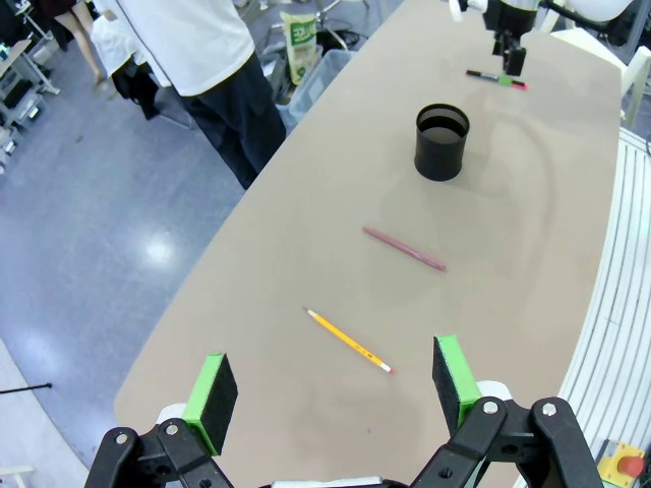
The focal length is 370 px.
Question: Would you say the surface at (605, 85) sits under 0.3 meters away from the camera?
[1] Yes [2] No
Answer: [2]

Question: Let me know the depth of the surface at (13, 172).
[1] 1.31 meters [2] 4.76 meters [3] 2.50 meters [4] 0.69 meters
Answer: [3]

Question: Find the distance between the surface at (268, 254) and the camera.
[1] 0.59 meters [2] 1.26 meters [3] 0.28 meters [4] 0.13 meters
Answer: [1]

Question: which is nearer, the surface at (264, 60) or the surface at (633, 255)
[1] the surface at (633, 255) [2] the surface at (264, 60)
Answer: [1]

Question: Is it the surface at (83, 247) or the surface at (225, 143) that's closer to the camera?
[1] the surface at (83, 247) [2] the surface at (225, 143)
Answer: [2]

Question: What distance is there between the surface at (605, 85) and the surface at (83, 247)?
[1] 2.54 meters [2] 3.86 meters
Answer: [1]

